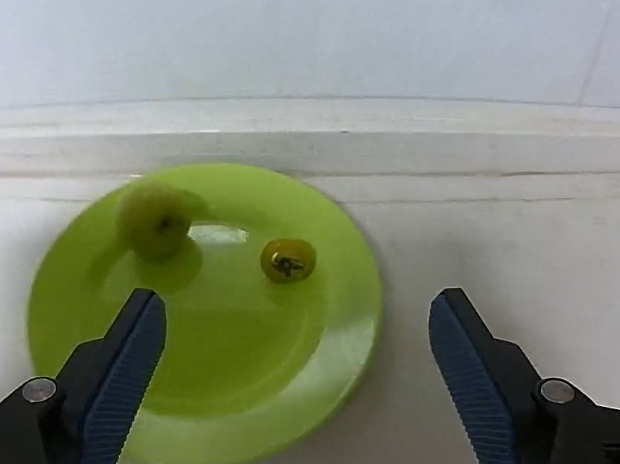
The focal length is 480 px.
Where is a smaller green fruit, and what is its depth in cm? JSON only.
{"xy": [288, 260], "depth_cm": 28.5}
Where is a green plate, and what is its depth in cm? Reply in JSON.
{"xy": [258, 361], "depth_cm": 25.7}
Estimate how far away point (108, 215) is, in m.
0.324
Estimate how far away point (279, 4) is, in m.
0.301
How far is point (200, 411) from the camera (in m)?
0.231
